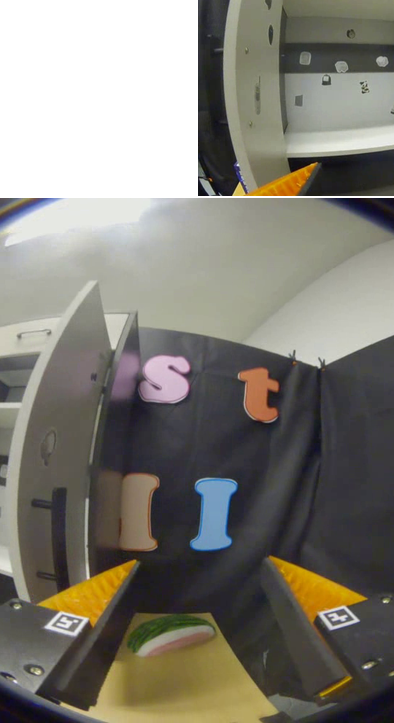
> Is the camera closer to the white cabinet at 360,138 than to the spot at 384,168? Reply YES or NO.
YES
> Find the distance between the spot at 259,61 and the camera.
~0.279 m
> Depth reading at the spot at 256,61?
~0.267 m
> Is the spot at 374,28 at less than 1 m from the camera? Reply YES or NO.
YES
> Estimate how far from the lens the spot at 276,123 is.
~0.385 m
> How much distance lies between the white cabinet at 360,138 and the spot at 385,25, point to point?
~0.485 m
